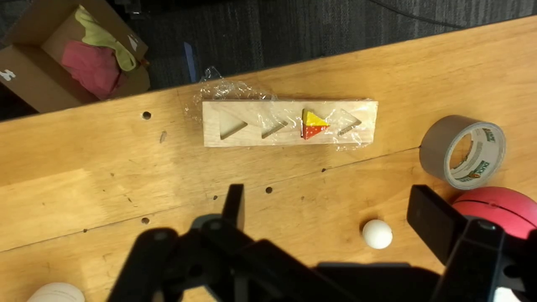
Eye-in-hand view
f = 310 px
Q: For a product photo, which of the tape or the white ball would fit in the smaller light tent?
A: the white ball
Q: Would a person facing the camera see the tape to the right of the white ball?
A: no
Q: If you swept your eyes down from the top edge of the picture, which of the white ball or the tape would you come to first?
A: the tape
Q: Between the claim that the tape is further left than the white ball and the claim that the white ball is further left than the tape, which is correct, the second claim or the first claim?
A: the second claim
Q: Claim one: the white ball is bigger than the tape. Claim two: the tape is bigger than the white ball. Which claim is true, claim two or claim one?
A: claim two
